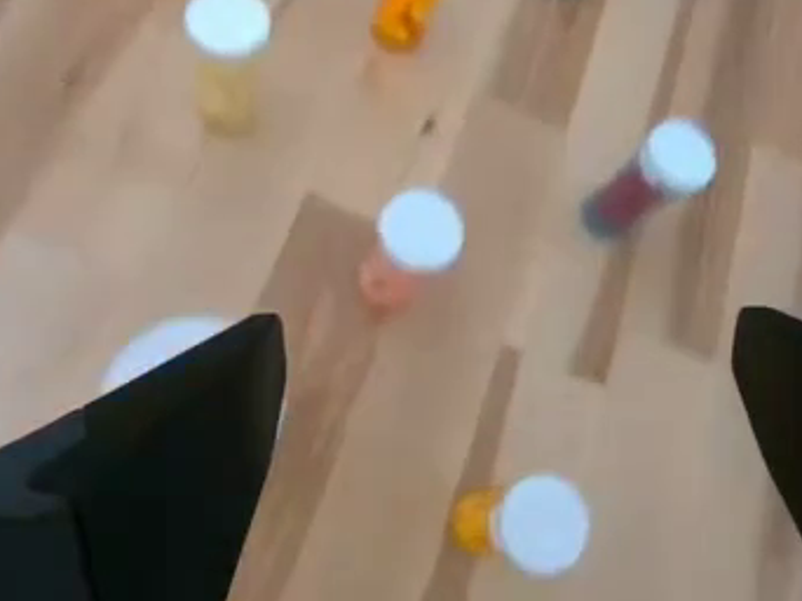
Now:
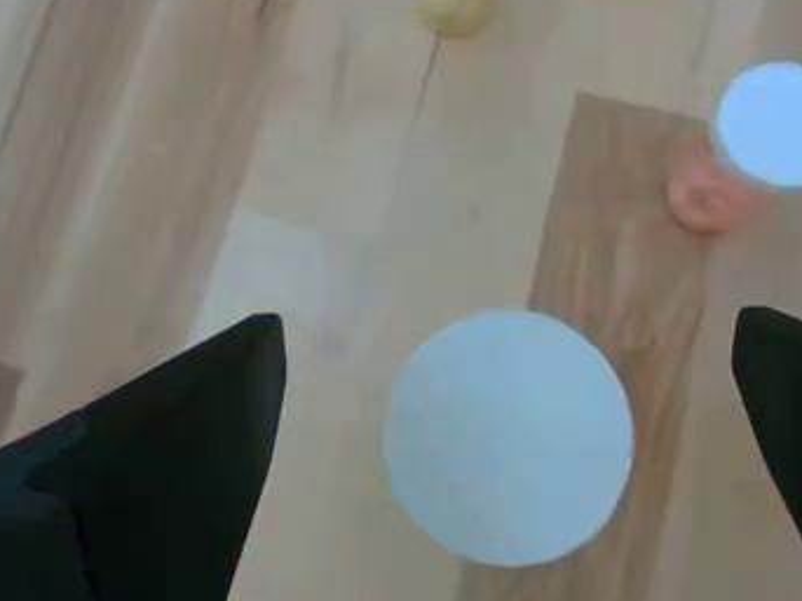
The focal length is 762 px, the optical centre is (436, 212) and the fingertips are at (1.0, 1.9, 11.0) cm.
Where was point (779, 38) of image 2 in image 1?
[457, 184]
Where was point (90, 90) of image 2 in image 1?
out of view
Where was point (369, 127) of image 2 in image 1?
[140, 189]
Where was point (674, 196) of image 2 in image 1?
[362, 278]
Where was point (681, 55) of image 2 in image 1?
[386, 181]
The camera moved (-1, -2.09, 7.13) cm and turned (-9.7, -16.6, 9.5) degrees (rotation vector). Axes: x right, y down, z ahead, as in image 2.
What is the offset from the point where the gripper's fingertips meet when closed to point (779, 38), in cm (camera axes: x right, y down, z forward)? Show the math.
Same point in image 1: (457, 184)
Lens distortion: small
Corrected for the turn = (457, 184) rotated by (9.7, 16.6, -9.5) degrees = (672, 25)
Shift in x = 672 − 779 = -107 px
Pixels from centre = 672 − 436 = 236 px
Depth = (focal length × move right − pixels from centre × move ahead) ÷ shift = (762 × (-1) − 236 × 7.13) ÷ (-107) = (-762 − 1682.68) ÷ (-107) = -2444.68 ÷ (-107) = 22.8 cm
Right of the camera = (x − centre x) × depth ÷ focal length = (779 − 436) × 22.8 ÷ 762 = 10.3 cm
Down from the camera = (y − centre y) × depth ÷ focal length = (38 − 212) × 22.8 ÷ 762 = -5.2 cm
From the fingertips = (right, down, depth) − fingertips = (10.3, -5.2, 22.8) − (1.0, 1.9, 11.0) = (9.3, -7.1, 11.8) cm
Is that point where the fingertips would close? no
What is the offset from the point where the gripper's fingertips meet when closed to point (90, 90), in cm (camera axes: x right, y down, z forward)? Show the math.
Same point in image 1: out of view, so can't triangulate
Depth ≈ 23.0 cm
Right of the camera = (x − centre x) × depth ÷ focal length = (90 − 436) × 23.0 ÷ 762 = -10.4 cm
Down from the camera = (y − centre y) × depth ÷ focal length = (90 − 212) × 23.0 ÷ 762 = -3.7 cm
From the fingertips = (right, down, depth) − fingertips = (-10.4, -3.7, 23.0) − (1.0, 1.9, 11.0) = (-11.4, -5.6, 12.0) cm
Is that point where the fingertips would close? no
